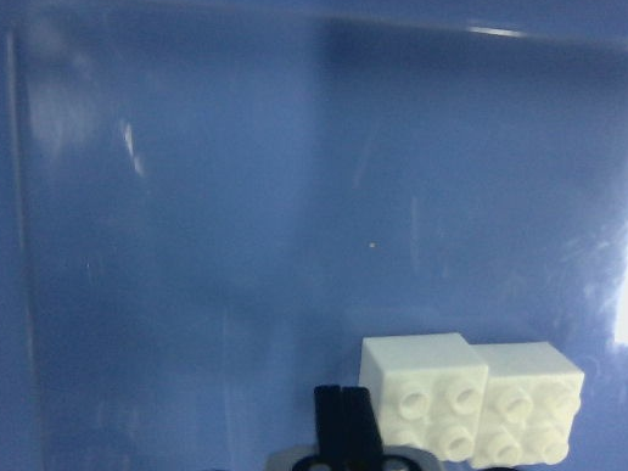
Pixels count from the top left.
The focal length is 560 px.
**ok so the spot at pixel <262, 331> and the spot at pixel <63, 172>, which one is further away from the camera in this shot**
The spot at pixel <262, 331>

**How far away does the spot at pixel <181, 324> sit from the point where this was shot? Roughly is fine.**
Approximately 16 cm

**How far away does the spot at pixel <87, 61> sit from the point where this was shot? Roughly is fine.**
Approximately 13 cm

**How far does the spot at pixel <540, 170> lie from the point of view of this shot? Roughly is fine.**
Approximately 17 cm

**If I'm looking through this camera, how far away is the spot at pixel <555, 442>? Roughly is fine.**
Approximately 18 cm

**From this vantage point, how far off is the spot at pixel <185, 425>? Roughly is fine.**
Approximately 17 cm

